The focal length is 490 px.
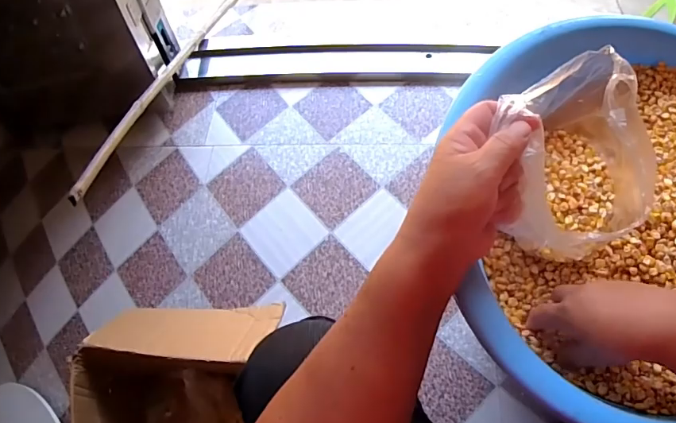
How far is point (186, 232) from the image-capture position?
98.7cm

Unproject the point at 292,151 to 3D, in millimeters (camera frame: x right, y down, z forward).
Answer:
(-98, -122, 1032)

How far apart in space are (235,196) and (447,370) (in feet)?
1.768

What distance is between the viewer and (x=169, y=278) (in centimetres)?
95.0

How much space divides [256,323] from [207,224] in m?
0.375

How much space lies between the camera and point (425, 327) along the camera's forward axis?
0.333 m

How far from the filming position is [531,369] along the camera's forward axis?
1.045 feet

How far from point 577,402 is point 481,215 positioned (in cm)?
15.2

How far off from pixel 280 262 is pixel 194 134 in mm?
385

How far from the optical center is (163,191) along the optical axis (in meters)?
1.040

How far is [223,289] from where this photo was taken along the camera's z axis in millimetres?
922

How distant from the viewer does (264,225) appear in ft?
3.196

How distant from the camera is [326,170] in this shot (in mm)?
999

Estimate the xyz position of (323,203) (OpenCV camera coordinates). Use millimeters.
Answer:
(-29, -15, 973)

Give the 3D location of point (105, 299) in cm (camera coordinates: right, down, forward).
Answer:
(-50.5, 18.4, 93.0)

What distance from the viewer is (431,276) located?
0.316 m
